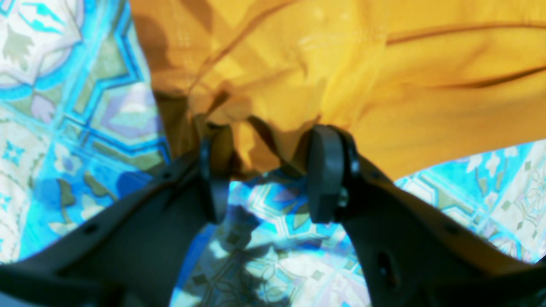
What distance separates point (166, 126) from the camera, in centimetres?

11.3 centimetres.

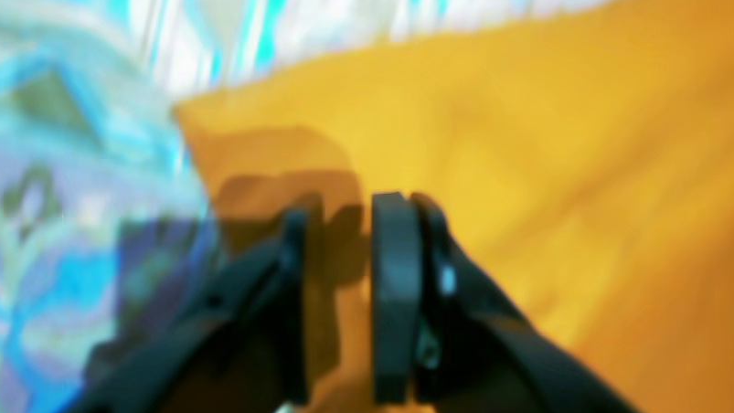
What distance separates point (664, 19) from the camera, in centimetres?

18.8 centimetres.

